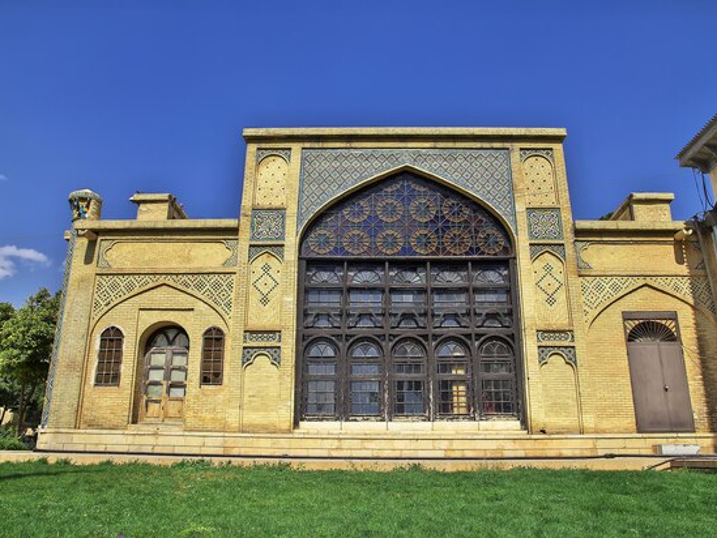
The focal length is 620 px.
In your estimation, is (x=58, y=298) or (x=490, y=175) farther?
(x=58, y=298)

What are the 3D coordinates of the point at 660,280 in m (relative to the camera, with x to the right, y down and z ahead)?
(6.44, 0.24, 13.22)

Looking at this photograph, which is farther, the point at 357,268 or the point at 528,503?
the point at 357,268

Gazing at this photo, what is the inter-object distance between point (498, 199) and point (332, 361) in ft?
16.8

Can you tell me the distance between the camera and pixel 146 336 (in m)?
13.4

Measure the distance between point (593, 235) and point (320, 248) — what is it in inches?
235

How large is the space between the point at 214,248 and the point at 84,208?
3447 millimetres

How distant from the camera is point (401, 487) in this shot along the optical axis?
28.9 ft

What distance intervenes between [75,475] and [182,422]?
11.1ft

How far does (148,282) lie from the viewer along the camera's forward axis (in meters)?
13.4

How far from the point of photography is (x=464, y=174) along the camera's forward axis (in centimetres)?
1398

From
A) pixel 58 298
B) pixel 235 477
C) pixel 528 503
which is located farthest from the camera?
pixel 58 298

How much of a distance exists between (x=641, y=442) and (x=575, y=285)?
11.0ft

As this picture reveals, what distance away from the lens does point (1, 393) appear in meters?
28.3

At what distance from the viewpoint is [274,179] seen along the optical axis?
1408cm

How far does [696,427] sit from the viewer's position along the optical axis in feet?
40.6

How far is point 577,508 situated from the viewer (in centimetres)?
752

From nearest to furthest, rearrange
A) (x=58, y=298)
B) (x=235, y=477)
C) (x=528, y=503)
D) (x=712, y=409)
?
(x=528, y=503), (x=235, y=477), (x=712, y=409), (x=58, y=298)

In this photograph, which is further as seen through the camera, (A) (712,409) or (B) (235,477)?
(A) (712,409)

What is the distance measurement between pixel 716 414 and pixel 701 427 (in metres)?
0.41

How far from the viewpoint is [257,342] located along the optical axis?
42.0 feet

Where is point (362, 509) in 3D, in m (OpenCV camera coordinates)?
(0.05, 2.85, 7.34)

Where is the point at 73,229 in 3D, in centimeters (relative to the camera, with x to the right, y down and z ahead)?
(-642, -90, 1401)
